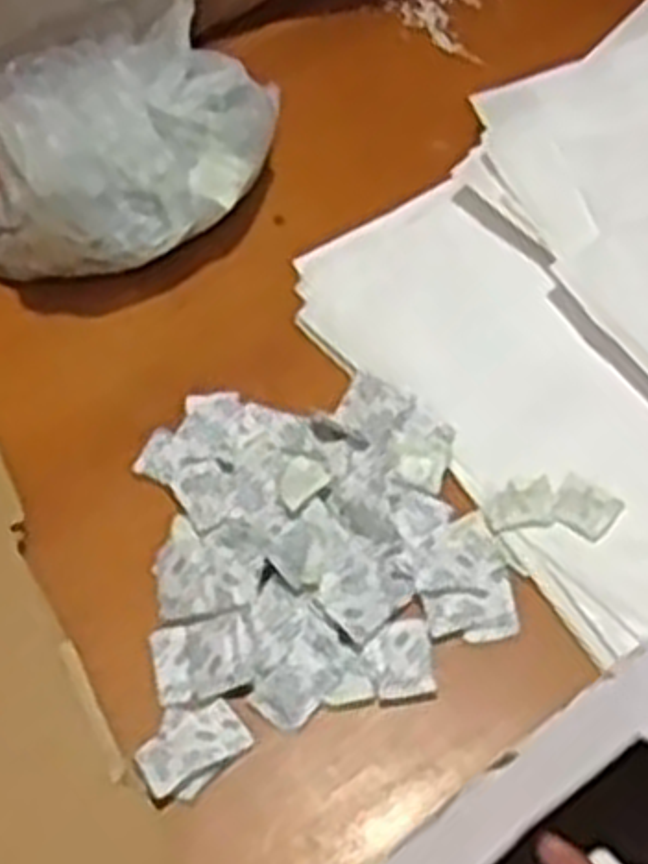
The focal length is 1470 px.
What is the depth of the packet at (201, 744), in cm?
70.9
